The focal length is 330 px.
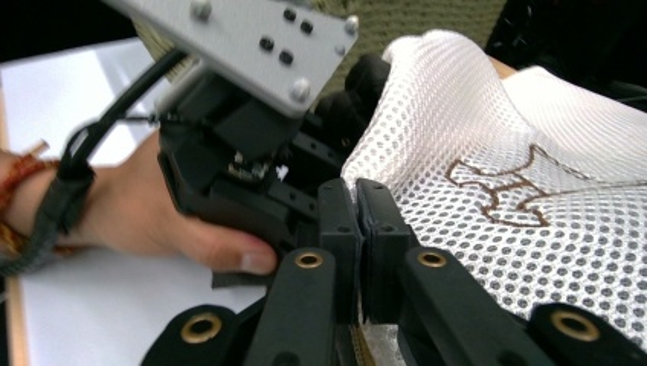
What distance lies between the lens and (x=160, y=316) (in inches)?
8.25

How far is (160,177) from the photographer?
15.1cm

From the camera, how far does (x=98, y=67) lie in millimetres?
373

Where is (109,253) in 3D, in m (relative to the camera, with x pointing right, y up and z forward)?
(-0.152, -0.051, 0.234)

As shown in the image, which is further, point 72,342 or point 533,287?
point 72,342

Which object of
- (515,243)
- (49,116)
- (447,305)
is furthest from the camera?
(49,116)

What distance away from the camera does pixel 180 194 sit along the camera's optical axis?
0.138 m

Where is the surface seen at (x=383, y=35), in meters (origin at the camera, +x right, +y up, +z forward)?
(0.058, 0.141, 0.318)

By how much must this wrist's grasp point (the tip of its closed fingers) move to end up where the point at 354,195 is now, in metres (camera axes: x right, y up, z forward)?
(0.002, 0.002, 0.006)

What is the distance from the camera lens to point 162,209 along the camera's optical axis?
15.1cm

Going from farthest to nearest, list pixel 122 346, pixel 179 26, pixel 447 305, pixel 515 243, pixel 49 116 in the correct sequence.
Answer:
pixel 49 116 > pixel 122 346 > pixel 515 243 > pixel 179 26 > pixel 447 305

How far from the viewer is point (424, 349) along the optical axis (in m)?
0.068

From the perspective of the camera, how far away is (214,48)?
9.3 cm

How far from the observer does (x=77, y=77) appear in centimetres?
36.0

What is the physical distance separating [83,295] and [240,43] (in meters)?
0.211

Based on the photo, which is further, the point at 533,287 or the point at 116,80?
the point at 116,80

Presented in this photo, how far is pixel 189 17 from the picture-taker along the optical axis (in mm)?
94

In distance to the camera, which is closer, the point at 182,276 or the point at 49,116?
the point at 182,276

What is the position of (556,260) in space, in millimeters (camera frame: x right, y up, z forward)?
(85, -28, 120)

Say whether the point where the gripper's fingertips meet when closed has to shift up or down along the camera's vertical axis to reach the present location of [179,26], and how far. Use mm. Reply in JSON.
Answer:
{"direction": "up", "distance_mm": 50}

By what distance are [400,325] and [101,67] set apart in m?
0.434

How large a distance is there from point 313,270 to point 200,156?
0.280 feet

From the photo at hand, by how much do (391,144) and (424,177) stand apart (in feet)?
0.115

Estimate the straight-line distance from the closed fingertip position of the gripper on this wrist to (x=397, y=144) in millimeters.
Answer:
48

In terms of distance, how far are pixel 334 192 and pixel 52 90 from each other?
38.9cm

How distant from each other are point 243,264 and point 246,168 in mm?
42

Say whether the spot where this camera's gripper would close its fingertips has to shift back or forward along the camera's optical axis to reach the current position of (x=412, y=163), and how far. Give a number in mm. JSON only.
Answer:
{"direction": "forward", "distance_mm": 48}
